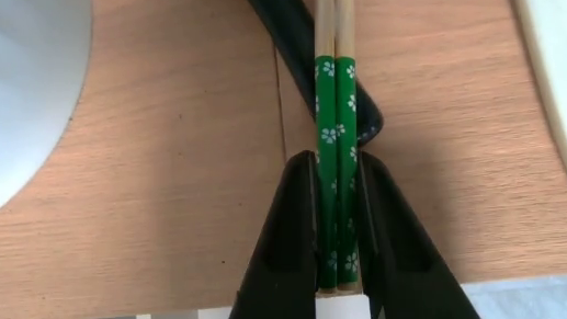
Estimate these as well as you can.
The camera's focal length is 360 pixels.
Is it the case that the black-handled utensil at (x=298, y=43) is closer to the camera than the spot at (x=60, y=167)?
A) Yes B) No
A)
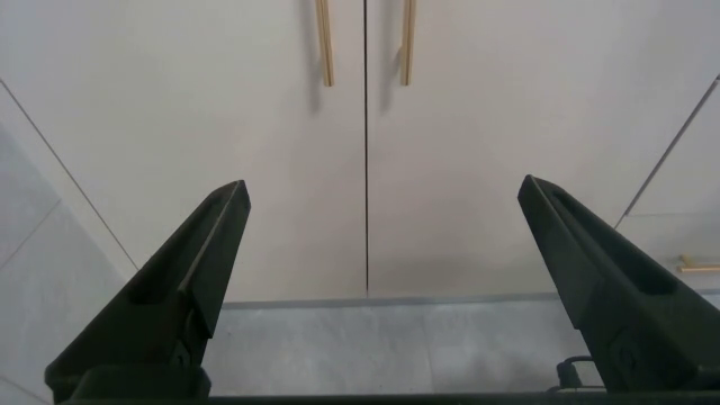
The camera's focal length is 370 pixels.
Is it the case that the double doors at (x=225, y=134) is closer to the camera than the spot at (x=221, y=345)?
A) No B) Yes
B)
